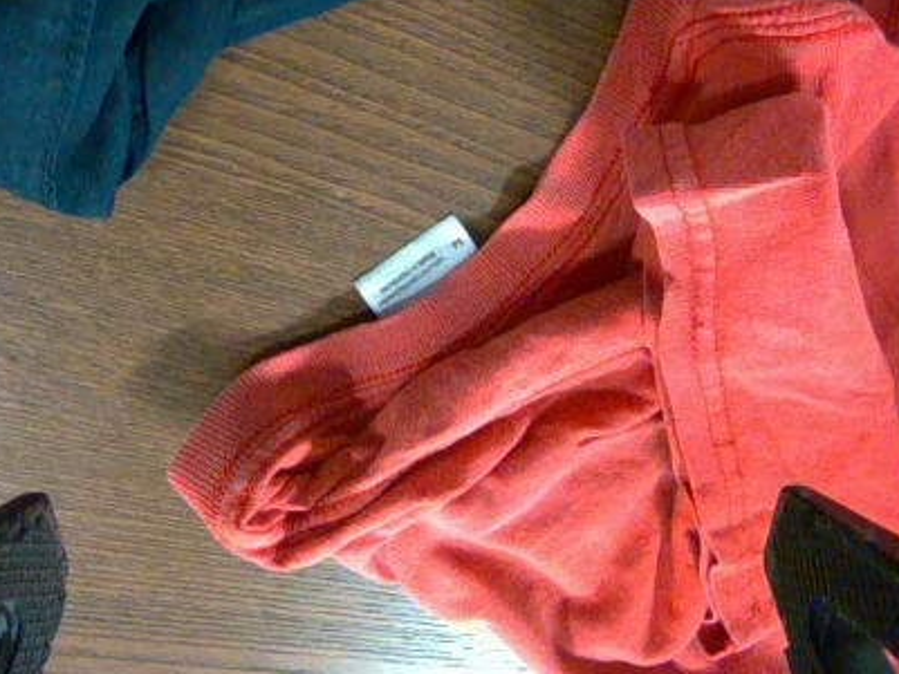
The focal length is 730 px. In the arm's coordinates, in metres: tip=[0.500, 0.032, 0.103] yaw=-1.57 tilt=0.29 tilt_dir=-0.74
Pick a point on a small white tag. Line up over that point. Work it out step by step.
Small white tag: at (422, 263)
Going straight down, the gripper lands at: (342, 301)
Error right in the picture ~ 0.022 m
Error up in the picture ~ 0.010 m
Picture right, in the arm's axes = (cos(yaw), sin(yaw)) = (cos(-1.57), sin(-1.57)) = (0.001, -1.000)
Picture up, in the arm's axes = (-sin(yaw), cos(yaw)) = (1.000, 0.001)
Move = error right * picture right + error up * picture up = 0.022 * (0.001, -1.000) + 0.010 * (1.000, 0.001) = (0.010, -0.022) m
Goal = tip + move = (0.500, 0.032) + (0.010, -0.022) = (0.510, 0.010) m
Distance to move = sqrt(0.010**2 + (-0.022)**2) = 0.024 m
Lined up before the move (within 0.02 m)? 0.024 >= 0.02, so no
